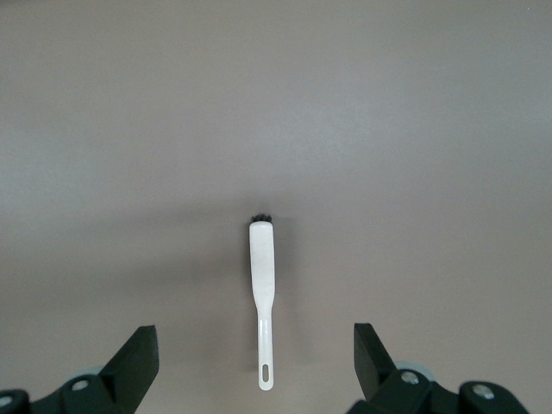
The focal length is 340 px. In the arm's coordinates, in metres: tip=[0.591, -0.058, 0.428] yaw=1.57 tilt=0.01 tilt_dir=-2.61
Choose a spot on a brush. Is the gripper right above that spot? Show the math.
Brush: at (261, 233)
Spot straight below the gripper: (270, 215)
Offset right in the picture: about -0.014 m
Offset up in the picture: about -0.023 m
Picture right, in the arm's axes = (cos(yaw), sin(yaw)) = (cos(1.57), sin(1.57)) = (0.001, 1.000)
Picture up, in the arm's axes = (-sin(yaw), cos(yaw)) = (-1.000, 0.001)
Move = offset right * picture right + offset up * picture up = -0.014 * (0.001, 1.000) + (-0.023) * (-1.000, 0.001) = (0.023, -0.014) m
Target = tip + move = (0.591, -0.058) + (0.023, -0.014) = (0.614, -0.072) m
Distance to move = sqrt(0.023^2 + (-0.014)^2) = 0.027 m
Lined up (within 0.02 m)? 0.027 >= 0.02, so no
